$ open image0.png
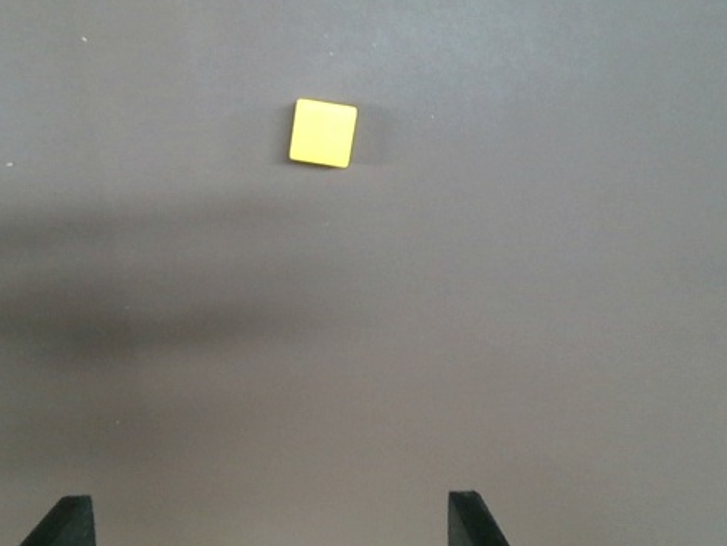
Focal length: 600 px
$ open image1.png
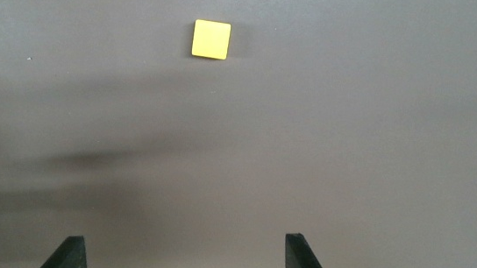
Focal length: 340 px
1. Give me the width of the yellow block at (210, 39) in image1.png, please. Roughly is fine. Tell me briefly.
It's about 0.05 m across.
